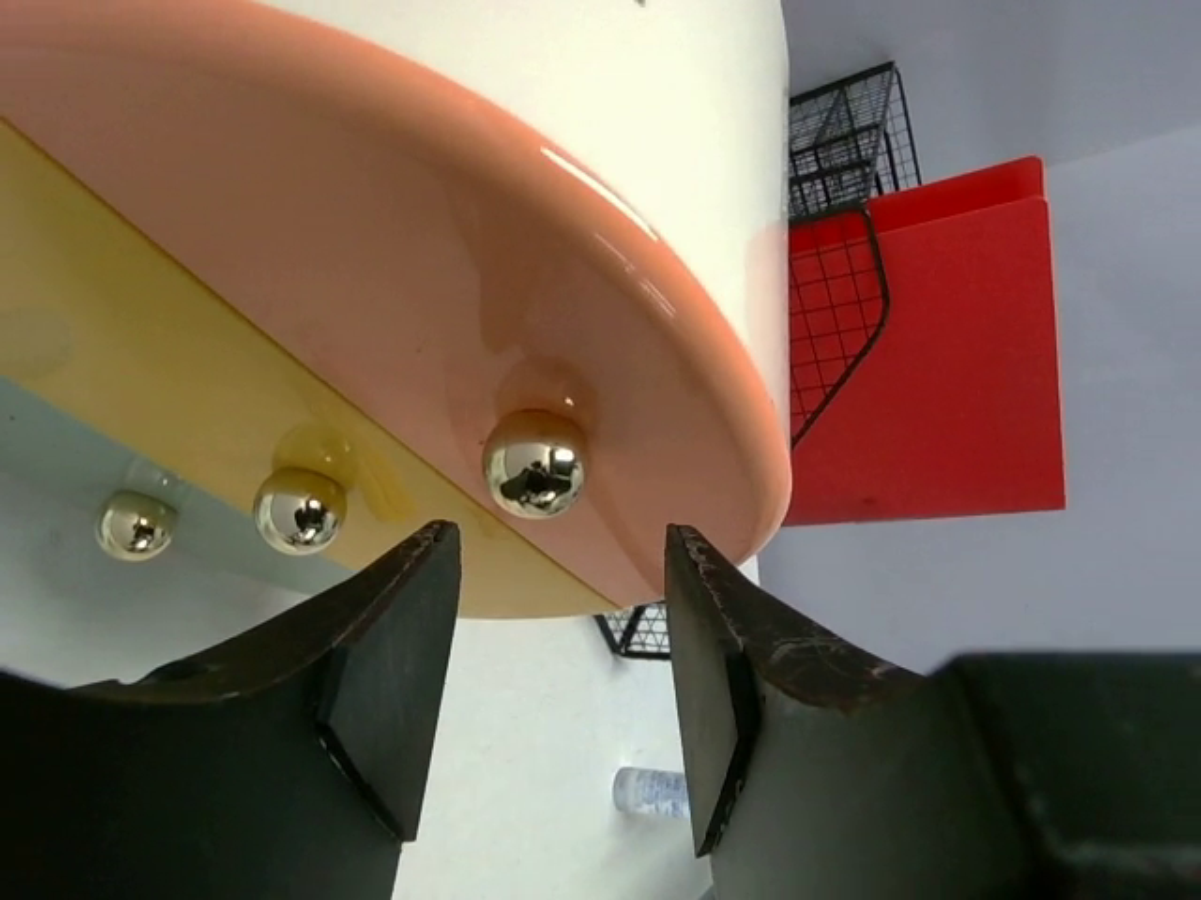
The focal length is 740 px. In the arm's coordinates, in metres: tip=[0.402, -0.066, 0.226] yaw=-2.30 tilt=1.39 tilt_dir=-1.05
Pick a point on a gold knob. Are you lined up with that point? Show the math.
Gold knob: at (535, 464)
Spot straight below the gripper: (38, 600)
Error right in the image ≈ -0.006 m (as if seen from straight overhead; perspective puts the point's pixel right of the landing spot)
Error up in the image ≈ 0.015 m
Image right, in the arm's axes = (cos(yaw), sin(yaw)) = (cos(-2.30), sin(-2.30)) = (-0.666, -0.746)
Image up, in the arm's axes = (-sin(yaw), cos(yaw)) = (0.746, -0.666)
Move = error right × image right + error up × image up = -0.006 × (-0.666, -0.746) + 0.015 × (0.746, -0.666) = (0.015, -0.006) m
New position = tip + move = (0.402, -0.066) + (0.015, -0.006) = (0.417, -0.072) m
Distance to move = √(0.015² + (-0.006)²) = 0.016 m
Lined up (within 0.02 m)? 0.016 < 0.02, so yes
